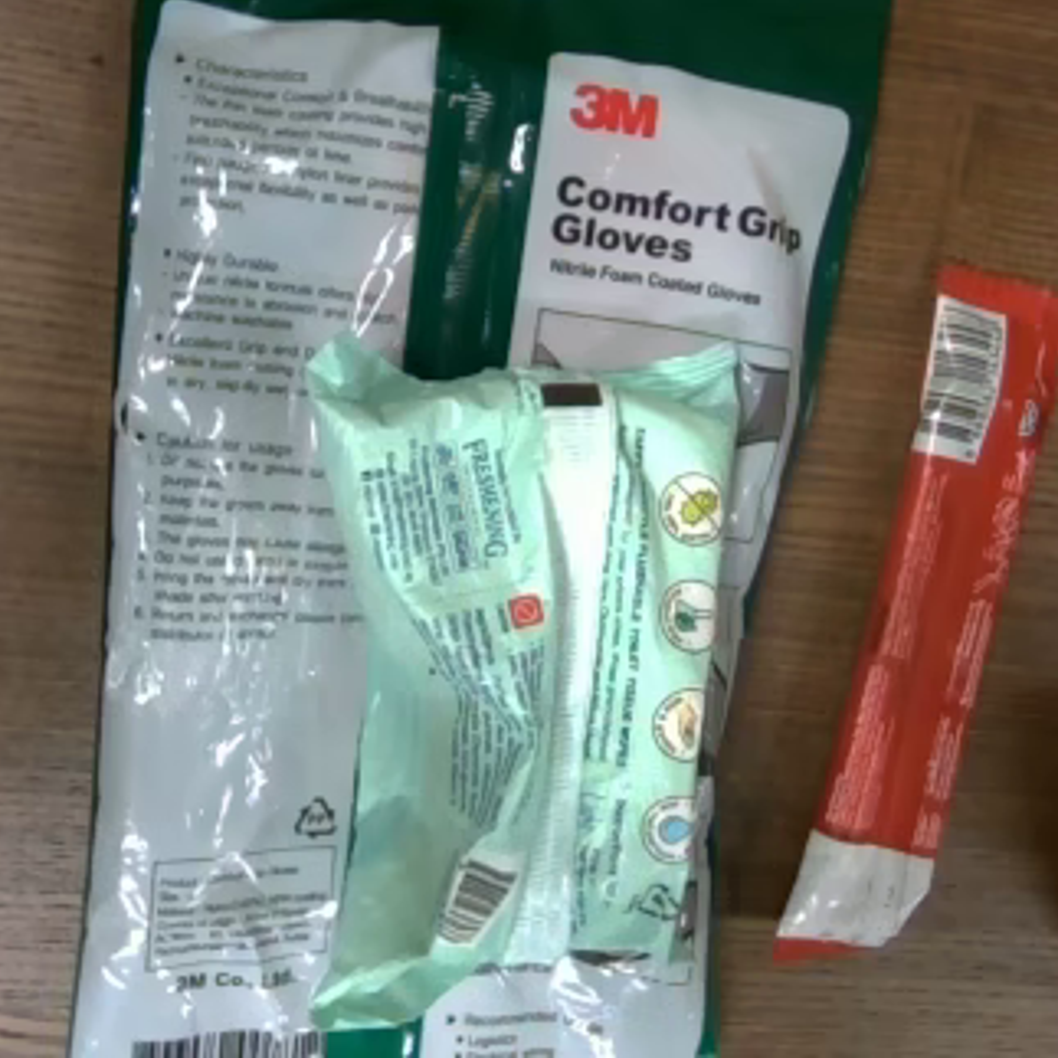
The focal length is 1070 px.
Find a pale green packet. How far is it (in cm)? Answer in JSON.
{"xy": [522, 479], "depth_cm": 18.0}
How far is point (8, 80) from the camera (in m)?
0.199
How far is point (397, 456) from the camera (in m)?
0.174
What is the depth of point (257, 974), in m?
0.205
